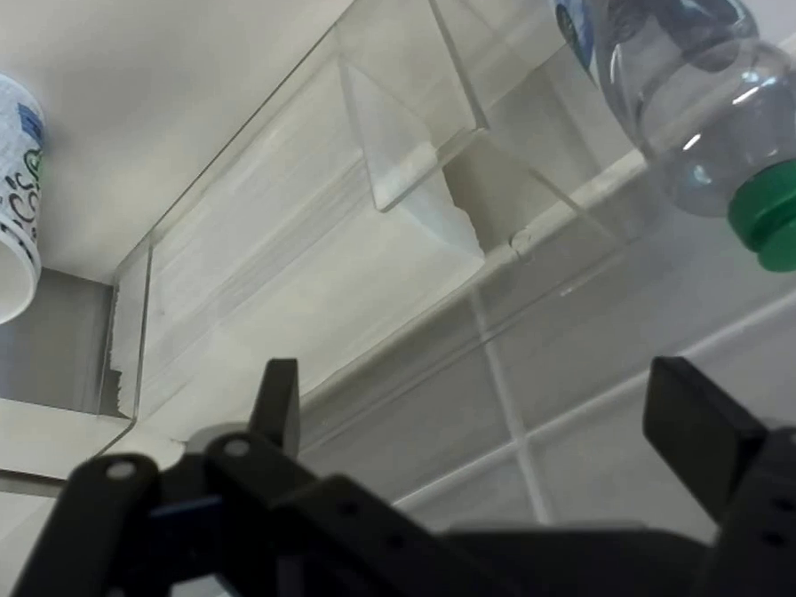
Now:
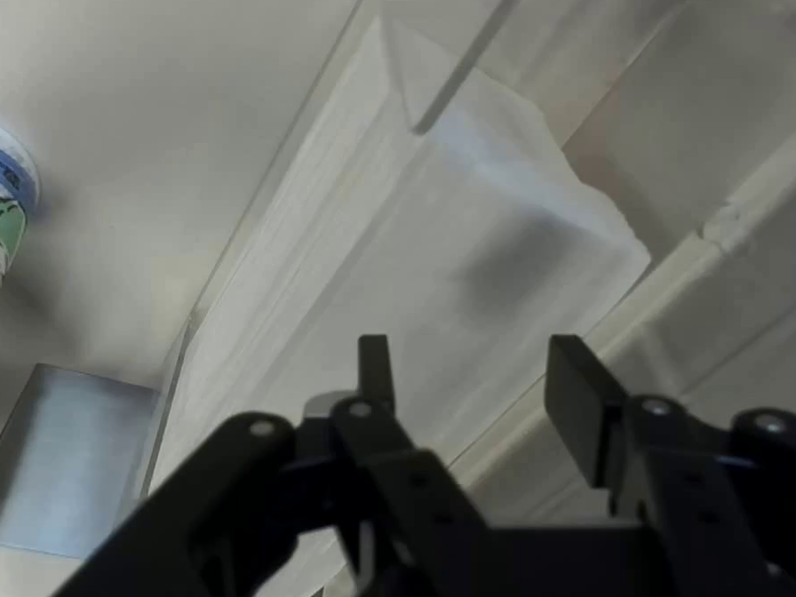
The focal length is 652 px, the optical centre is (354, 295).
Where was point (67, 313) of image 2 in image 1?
[45, 223]
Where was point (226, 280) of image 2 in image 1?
[190, 215]
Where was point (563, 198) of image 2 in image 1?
[442, 230]
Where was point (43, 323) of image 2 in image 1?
hidden
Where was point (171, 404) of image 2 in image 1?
[147, 304]
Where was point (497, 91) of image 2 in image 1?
[405, 118]
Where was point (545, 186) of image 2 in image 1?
[433, 222]
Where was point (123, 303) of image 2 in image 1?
[95, 220]
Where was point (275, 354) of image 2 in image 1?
[265, 297]
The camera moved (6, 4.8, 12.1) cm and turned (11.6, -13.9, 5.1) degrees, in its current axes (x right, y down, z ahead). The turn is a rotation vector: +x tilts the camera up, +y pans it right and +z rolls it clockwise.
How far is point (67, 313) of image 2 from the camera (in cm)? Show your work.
In image 1: (45, 223)
Lens distortion: small
With the camera's turn undone = (45, 223) rotated by (-11.6, 13.9, -5.1) degrees = (223, 375)
Disparity in x = 223 − 67 = 156 px
Pixels from centre = 223 − 354 = -131 px
Depth = (focal length × move right − pixels from centre × move ahead) / disparity = (652 × 6 − (-131) × 12.1) / 156 = (3912 − (-1585.1)) / 156 = 5497.1 / 156 = 35.2 cm
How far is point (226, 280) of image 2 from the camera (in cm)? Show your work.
In image 1: (190, 215)
Lens distortion: small
With the camera's turn undone = (190, 215) rotated by (-11.6, 13.9, -5.1) degrees = (352, 356)
Disparity in x = 352 − 226 = 126 px
Pixels from centre = 352 − 354 = -2 px
Depth = (focal length × move right − pixels from centre × move ahead) / disparity = (652 × 6 − (-2) × 12.1) / 126 = (3912 − (-24.2)) / 126 = 3936.2 / 126 = 31.2 cm
